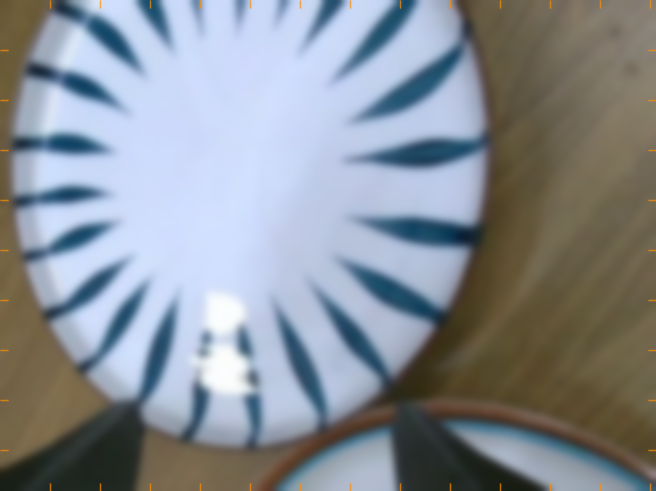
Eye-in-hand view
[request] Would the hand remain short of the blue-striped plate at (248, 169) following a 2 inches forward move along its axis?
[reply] Yes.
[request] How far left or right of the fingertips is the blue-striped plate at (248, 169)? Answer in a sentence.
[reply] The left-right offset of the blue-striped plate at (248, 169) with respect to the end effector is 0.4 inches to the left.
